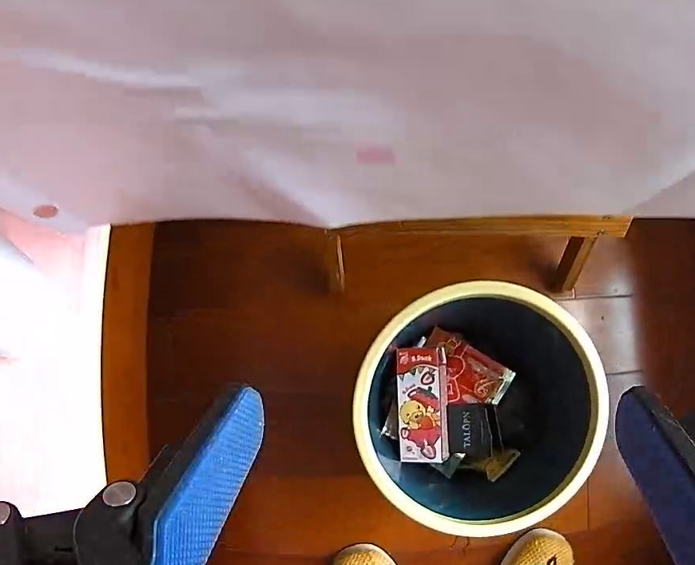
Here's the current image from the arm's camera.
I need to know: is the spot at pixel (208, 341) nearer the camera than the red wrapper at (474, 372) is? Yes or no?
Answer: no
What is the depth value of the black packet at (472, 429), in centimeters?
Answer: Roughly 55.9cm from the viewpoint.
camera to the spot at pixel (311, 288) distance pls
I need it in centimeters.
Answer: I'd estimate 72.6cm.
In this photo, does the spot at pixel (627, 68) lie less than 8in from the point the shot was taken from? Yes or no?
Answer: yes
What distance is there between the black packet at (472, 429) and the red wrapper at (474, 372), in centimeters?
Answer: Estimated: 7.1cm.
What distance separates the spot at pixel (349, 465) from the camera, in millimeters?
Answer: 671mm, roughly.
